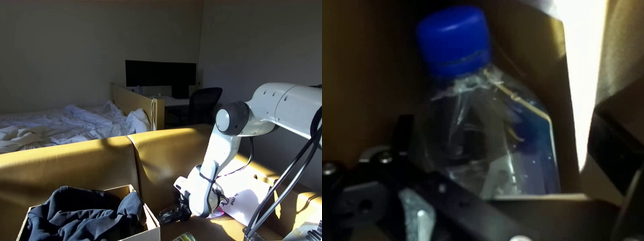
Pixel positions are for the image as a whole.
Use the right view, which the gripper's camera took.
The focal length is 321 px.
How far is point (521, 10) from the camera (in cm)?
13.9
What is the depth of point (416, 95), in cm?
17.9
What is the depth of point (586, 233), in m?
0.083
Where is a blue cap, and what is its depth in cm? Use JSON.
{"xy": [455, 41], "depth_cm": 13.4}
